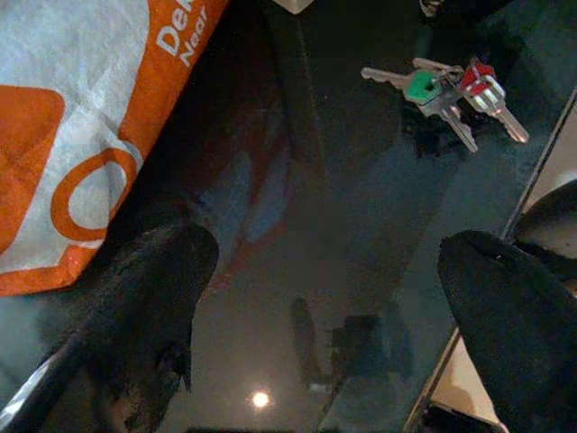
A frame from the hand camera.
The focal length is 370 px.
How much distance separates the camera from the point at column 474, row 362?
A. 8.2 cm
B. 16.9 cm
C. 1.9 cm
D. 4.0 cm
A. 8.2 cm

What distance separates the point at column 474, row 362 from the point at column 254, row 142?
A. 11.0 cm
B. 6.2 cm
C. 19.7 cm
C. 19.7 cm

The point at column 254, row 142: how much farther than the point at column 282, row 350?
A. 3.2 cm
B. 4.8 cm
A. 3.2 cm

Camera distance of the point at column 407, row 133?
A. 23.1 cm
B. 15.9 cm
A. 23.1 cm

How far does the camera sit from the point at column 362, row 99?
A. 24.2 cm
B. 13.7 cm
A. 24.2 cm

Tell me if the point at column 461, row 271 is farther away than the point at column 509, row 81.
A. No
B. Yes
A. No

